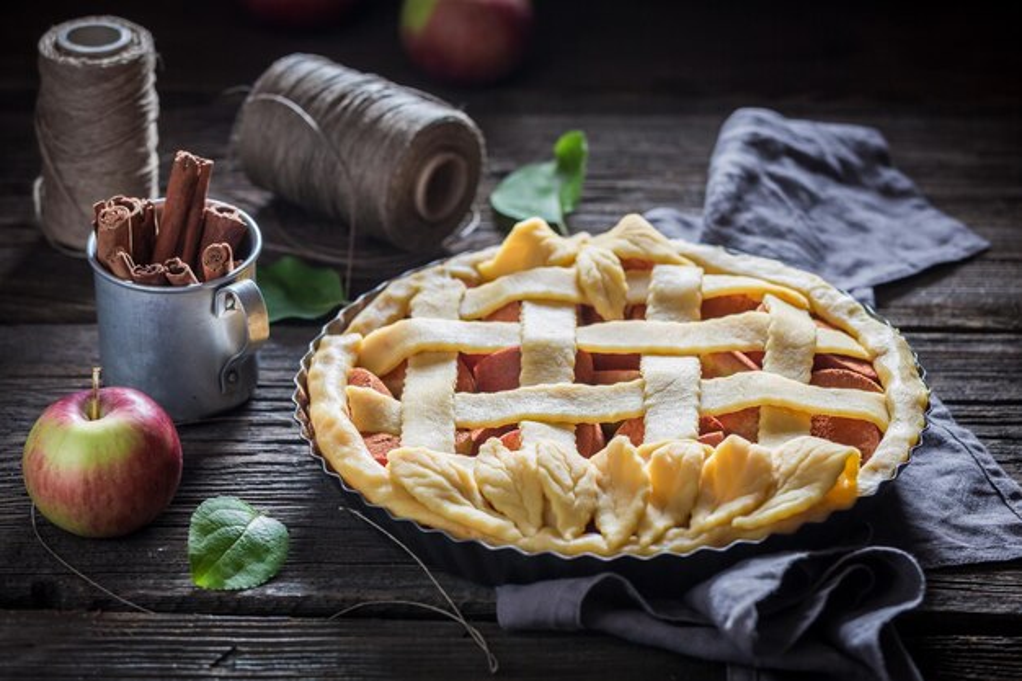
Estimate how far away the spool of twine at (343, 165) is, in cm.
124.6
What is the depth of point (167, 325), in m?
1.082
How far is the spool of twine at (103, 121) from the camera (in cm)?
121.6
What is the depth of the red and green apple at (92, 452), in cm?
101.4
